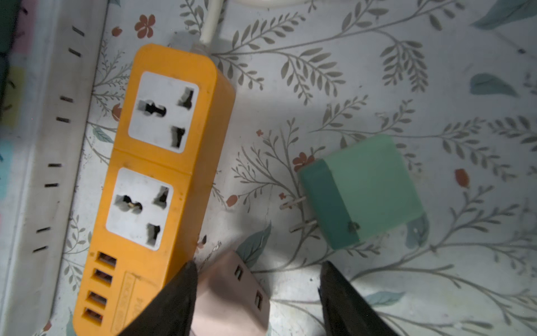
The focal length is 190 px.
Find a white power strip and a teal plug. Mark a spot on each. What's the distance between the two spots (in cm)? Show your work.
White power strip: at (47, 137), depth ≈ 12.0 cm
Teal plug: at (362, 198), depth ≈ 8.8 cm
Gap in the image plane ≈ 18.6 cm
Depth gap = 12.0 − 8.8 = 3.2 cm
Distance = √(gap in the image plane² + depth gap²) = √(18.6² + 3.2²) = 18.9 cm
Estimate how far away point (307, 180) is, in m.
0.093
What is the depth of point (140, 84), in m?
0.103
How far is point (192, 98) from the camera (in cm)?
9.8
